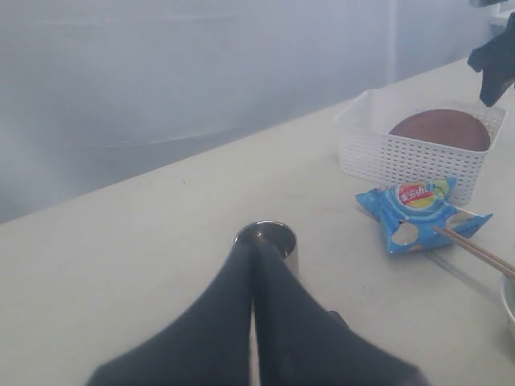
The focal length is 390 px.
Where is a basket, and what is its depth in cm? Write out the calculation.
Position in the image: (380, 157)
Edge pixels: (336, 118), (484, 158)
Size in pixels = sqrt((484 - 336)**2 + (158 - 118)**2) = 153 px
Real size ~ 21.6 cm
Distance = focal length * real size / size in pixels = 390 * 21.6 / 153 = 55.1 cm
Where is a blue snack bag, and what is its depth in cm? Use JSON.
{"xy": [408, 209], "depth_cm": 44.5}
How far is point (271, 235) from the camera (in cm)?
42.0
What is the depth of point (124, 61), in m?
0.748
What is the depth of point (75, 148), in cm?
77.1
